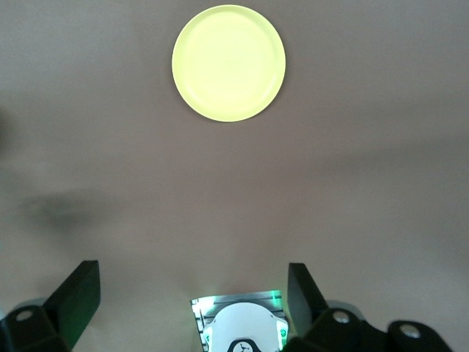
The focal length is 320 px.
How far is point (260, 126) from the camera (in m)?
0.568
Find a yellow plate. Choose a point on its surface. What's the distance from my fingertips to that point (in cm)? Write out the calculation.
Where the fingertips would meet: pixel (197, 271), depth ≈ 16.4 cm
Yellow plate: pixel (229, 63), depth ≈ 53.4 cm
Forward = object depth - fingertip depth = 53.4 - 16.4 = 37.0 cm
Right of the fingertips ≈ 3.0 cm
Down from the fingertips ≈ -21.2 cm
Distance = sqrt(forward^2 + right^2 + down^2) = sqrt(37.0^2 + 3.0^2 + (-21.2)^2) = 42.7 cm
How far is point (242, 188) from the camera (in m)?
0.608
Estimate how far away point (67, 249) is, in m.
0.669
